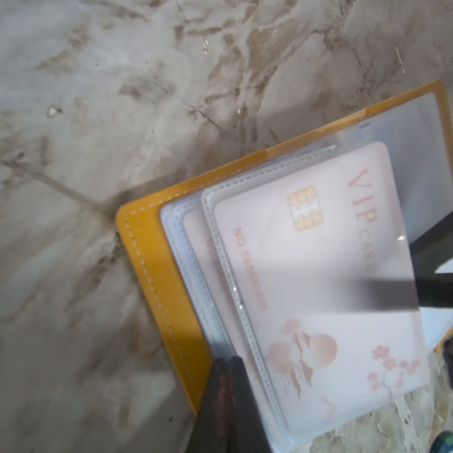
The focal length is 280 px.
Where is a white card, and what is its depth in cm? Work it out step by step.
Position in the image: (313, 231)
Endpoints: (295, 172), (368, 410)
Size in pixels = sqrt((368 - 295)^2 + (410 - 172)^2) = 249 px
Actual size: about 8.2 cm
Distance = focal length * actual size / size in pixels = 280 * 8.2 / 249 = 9.2 cm
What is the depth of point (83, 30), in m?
0.094
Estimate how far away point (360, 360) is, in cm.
9.3
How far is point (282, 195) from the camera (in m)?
0.083
